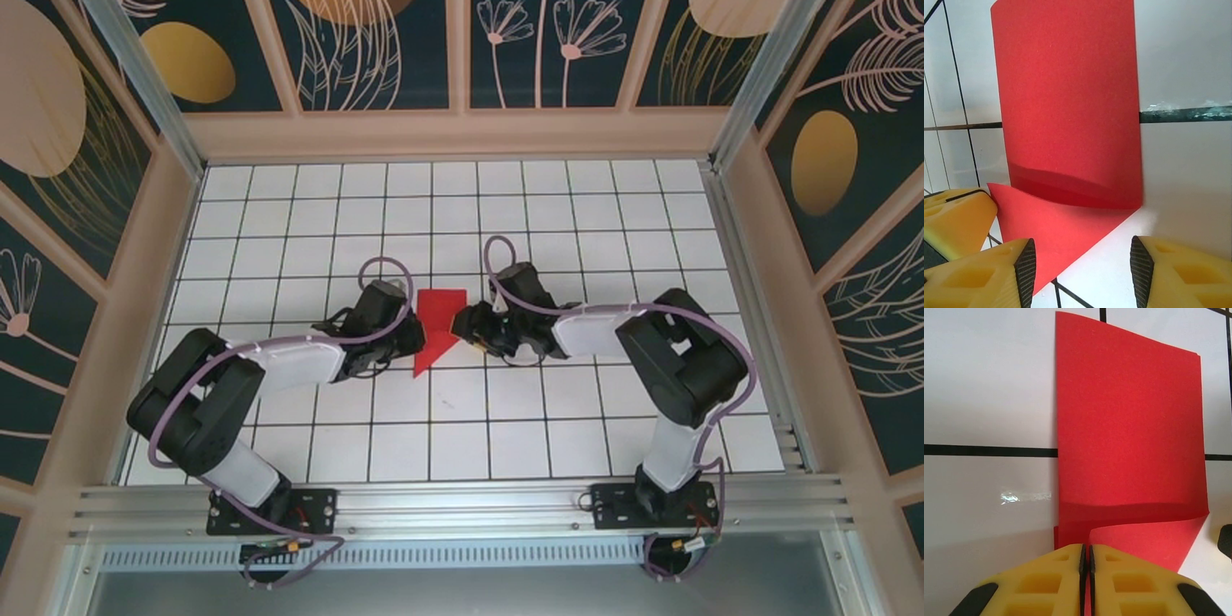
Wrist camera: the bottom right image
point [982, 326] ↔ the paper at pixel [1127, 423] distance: 78 millimeters
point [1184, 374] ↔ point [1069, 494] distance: 102 millimeters
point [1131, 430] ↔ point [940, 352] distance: 91 millimeters
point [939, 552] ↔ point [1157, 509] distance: 101 millimeters
